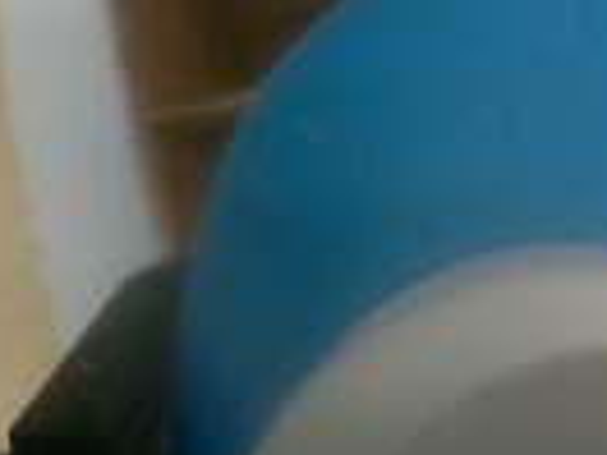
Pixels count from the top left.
Input: depth from camera for pixel 98,108
a: 95 cm b: 50 cm
Output: b
Input: Along the viewing direction, how far away is pixel 48,314?
a: 24 cm b: 11 cm c: 52 cm
Output: c
Input: Need depth of pixel 223,39 from the camera.
a: 26 cm b: 43 cm
Output: b
Input: quick q: pixel 172,89 under 20 cm from the cam?
a: Yes b: No
Output: b
Input: Give me the depth of pixel 71,213.
a: 50 cm b: 97 cm
Output: a
Input: How far back from the lens is pixel 144,6?
a: 17 cm b: 33 cm
Output: b
Input: Let me know the depth of pixel 94,190.
a: 50 cm b: 102 cm
Output: a
